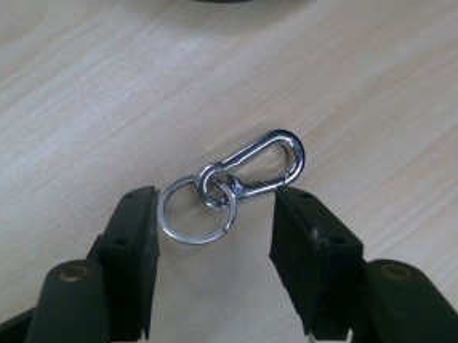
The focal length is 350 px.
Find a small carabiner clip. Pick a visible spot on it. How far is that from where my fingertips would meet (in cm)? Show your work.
Where the fingertips would meet: at (212, 215), depth ~ 11.4 cm
Small carabiner clip: at (245, 189), depth ~ 14.1 cm
Ahead = object depth - fingertip depth = 14.1 - 11.4 = 2.7 cm
Right of the fingertips ~ 1.6 cm
Down from the fingertips ~ -0.9 cm
Distance = sqrt(ahead**2 + right**2 + down**2) = sqrt(2.7**2 + 1.6**2 + (-0.9)**2) = 3.3 cm
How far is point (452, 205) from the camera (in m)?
0.159
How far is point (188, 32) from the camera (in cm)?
13.8
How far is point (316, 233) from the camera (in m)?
0.076
